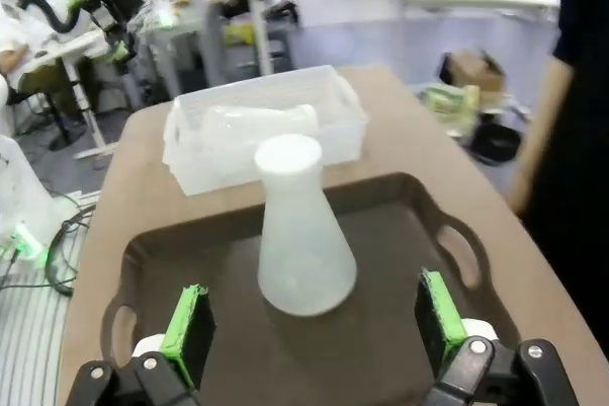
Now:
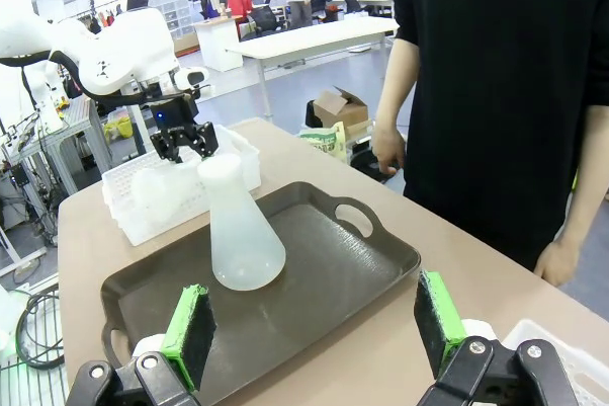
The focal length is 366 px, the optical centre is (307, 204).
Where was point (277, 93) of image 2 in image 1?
[415, 35]
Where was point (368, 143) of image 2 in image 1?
[496, 117]
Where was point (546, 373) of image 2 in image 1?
on the gripper
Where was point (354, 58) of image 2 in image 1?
[502, 21]
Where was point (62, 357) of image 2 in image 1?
hidden
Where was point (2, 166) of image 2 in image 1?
[105, 52]
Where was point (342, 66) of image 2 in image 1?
[488, 25]
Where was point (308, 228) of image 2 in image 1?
[398, 244]
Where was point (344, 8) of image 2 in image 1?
out of view
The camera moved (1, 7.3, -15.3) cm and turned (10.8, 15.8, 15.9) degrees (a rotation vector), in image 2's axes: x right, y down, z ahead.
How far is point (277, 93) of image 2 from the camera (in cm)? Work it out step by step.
Same point in image 1: (415, 35)
Lens distortion: too large to triangulate
Depth ≈ 409.6 cm
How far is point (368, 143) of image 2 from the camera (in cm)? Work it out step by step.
Same point in image 1: (496, 117)
Lens distortion: too large to triangulate
Depth ≈ 253.3 cm
